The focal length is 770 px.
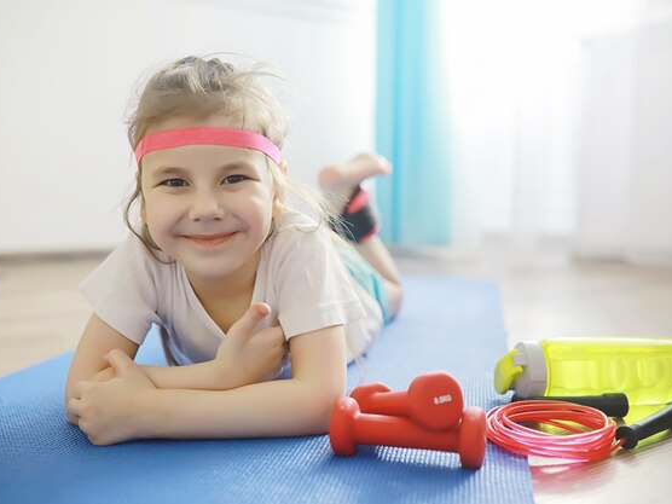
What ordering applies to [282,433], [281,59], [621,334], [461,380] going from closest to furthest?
[282,433], [461,380], [621,334], [281,59]

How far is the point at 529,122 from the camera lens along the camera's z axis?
2496 mm

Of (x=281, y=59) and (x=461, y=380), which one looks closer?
(x=461, y=380)

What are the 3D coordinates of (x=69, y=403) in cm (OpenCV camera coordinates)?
(-31, 18, 90)

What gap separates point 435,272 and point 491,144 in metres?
0.61

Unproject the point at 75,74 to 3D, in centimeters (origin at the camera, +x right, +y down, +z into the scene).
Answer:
(-85, -58, 252)

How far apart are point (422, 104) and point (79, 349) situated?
1.94 metres

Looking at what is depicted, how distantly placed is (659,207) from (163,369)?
188cm

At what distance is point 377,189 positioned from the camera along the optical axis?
285 centimetres

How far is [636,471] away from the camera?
80 cm

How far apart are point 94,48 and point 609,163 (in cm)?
170

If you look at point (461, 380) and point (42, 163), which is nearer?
point (461, 380)

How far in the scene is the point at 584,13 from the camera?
2431 mm

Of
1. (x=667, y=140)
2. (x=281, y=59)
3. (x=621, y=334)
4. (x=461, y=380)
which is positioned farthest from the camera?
(x=281, y=59)

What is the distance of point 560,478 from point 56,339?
1.02 meters

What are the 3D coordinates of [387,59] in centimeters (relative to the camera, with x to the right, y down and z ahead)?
(18, -68, 274)

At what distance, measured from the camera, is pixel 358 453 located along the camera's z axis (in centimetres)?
83

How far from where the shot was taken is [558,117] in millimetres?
2601

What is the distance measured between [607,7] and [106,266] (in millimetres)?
1948

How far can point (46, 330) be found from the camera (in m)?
1.54

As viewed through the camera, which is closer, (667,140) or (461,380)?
(461,380)

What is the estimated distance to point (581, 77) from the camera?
8.06 feet

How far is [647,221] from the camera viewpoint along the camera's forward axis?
7.78 ft
